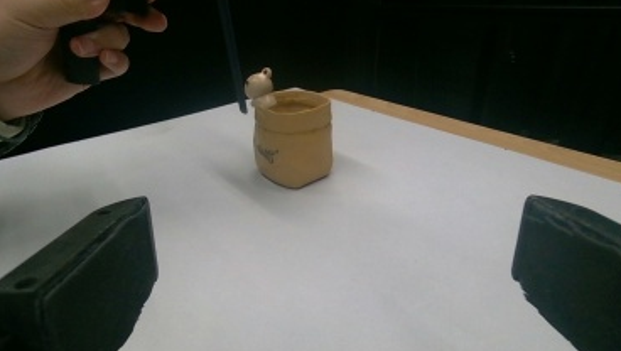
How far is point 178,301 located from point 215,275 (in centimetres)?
3.0

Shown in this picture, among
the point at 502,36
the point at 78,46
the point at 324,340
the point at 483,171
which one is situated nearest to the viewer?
the point at 324,340

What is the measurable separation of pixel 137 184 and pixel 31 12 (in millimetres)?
187

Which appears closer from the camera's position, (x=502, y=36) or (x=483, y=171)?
(x=483, y=171)

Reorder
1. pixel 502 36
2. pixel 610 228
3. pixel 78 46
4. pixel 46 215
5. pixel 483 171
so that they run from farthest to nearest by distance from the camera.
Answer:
pixel 502 36 → pixel 483 171 → pixel 46 215 → pixel 78 46 → pixel 610 228

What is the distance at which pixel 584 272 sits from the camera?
0.07 m

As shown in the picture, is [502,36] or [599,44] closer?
[502,36]

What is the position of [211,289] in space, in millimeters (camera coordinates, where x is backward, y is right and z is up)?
(-242, -66, -77)

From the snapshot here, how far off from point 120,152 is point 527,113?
1578 millimetres

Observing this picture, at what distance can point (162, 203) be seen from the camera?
0.34m

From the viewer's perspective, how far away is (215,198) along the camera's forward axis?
348 millimetres

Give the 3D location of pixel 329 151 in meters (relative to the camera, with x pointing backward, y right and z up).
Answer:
(-0.365, 0.019, 0.024)

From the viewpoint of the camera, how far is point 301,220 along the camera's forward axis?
312 mm

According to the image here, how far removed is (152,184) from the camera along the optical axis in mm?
377

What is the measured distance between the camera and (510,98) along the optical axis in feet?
4.80

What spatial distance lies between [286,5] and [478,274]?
3.393 feet

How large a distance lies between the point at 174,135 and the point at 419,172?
0.33 metres

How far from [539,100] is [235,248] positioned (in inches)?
63.75

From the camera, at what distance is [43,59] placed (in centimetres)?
27.0

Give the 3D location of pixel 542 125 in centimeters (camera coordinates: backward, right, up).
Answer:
(-157.7, 98.0, 21.0)

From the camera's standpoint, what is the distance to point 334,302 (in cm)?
22.9

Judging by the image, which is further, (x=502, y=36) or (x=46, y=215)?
(x=502, y=36)

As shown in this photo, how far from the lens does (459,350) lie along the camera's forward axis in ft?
0.65
